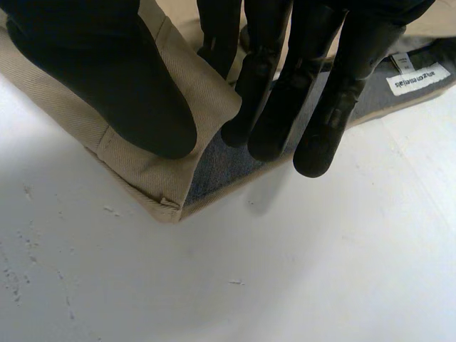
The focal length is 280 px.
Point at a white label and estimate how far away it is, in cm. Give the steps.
Location: (410, 82)
Endpoints: (416, 70), (421, 87)
Span in the image = √((421 − 416)² + (87 − 70)²) = 18 px
Actual span ≈ 1.6 cm
Distance = focal length × actual span ÷ span in the image = 280 × 1.6 ÷ 18 = 24.9 cm
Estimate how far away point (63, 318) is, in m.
0.11
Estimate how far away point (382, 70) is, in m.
0.23
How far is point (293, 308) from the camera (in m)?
0.14
